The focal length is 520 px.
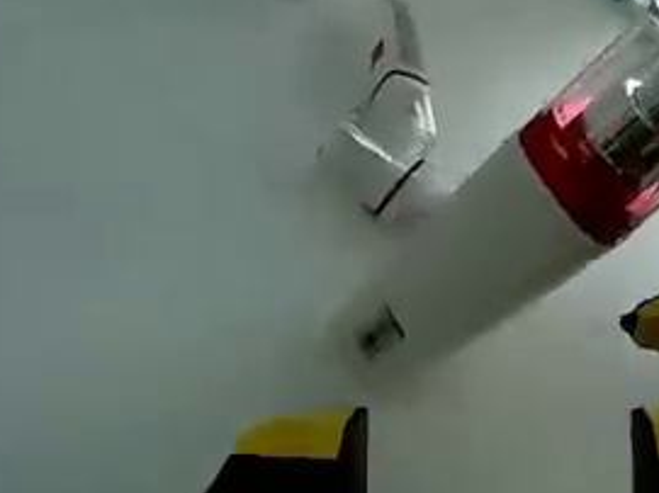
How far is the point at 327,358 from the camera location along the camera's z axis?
19.7cm

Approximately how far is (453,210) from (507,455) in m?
0.127

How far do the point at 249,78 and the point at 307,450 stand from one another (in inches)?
8.04

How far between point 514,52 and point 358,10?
16.3 centimetres

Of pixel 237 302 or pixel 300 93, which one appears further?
pixel 300 93

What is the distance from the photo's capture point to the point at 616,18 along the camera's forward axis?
0.664 meters

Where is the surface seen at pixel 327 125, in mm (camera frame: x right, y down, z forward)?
(-2, -62, 260)

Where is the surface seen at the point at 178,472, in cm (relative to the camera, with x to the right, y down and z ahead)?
(-5.4, 7.3, 15.3)

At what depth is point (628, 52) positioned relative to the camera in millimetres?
91

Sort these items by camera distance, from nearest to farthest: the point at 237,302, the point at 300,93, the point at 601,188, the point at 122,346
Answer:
the point at 601,188 < the point at 122,346 < the point at 237,302 < the point at 300,93

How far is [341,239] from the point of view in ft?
0.751

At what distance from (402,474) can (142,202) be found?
0.142 metres

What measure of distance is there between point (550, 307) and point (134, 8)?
0.910 feet

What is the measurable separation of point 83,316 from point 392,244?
0.463 feet

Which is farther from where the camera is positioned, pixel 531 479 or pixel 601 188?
pixel 531 479

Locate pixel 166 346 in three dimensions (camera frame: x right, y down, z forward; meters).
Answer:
(-0.059, 0.035, 0.174)

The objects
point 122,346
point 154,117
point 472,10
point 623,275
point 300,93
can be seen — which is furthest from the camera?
point 472,10

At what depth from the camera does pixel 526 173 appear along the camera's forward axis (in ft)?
0.368

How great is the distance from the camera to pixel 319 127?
0.258 metres

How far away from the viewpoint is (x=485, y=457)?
197mm

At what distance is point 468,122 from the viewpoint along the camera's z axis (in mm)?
316

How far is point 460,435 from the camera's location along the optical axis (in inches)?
7.85

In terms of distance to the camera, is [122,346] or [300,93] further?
[300,93]
